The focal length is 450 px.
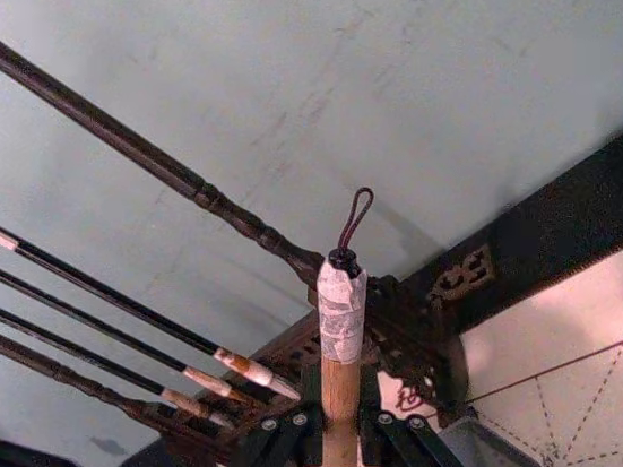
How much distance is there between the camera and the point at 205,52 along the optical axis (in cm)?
30.6

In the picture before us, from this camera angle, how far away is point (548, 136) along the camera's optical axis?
31.4cm

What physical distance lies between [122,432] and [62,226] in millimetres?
484

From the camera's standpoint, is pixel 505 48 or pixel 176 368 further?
pixel 176 368

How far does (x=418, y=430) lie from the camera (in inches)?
5.53

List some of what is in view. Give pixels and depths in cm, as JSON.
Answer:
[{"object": "handle", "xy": [342, 386], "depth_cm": 14.6}]

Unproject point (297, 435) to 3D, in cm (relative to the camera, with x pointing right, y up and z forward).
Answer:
(-0.4, -6.5, 14.1)

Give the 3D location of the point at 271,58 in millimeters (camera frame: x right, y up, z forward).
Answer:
(-27, 119, 303)

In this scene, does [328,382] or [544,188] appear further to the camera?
[544,188]

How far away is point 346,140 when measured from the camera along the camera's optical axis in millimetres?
338

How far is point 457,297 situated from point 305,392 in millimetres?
218

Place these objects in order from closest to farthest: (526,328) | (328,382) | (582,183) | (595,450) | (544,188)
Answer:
(328,382) → (595,450) → (526,328) → (582,183) → (544,188)

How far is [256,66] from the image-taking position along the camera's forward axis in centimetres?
30.8

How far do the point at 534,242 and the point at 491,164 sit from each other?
67mm

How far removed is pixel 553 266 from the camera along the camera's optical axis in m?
0.29

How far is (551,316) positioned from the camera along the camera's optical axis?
263 mm

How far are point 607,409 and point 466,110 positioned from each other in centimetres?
20.2

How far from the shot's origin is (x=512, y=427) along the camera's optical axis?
0.25 m
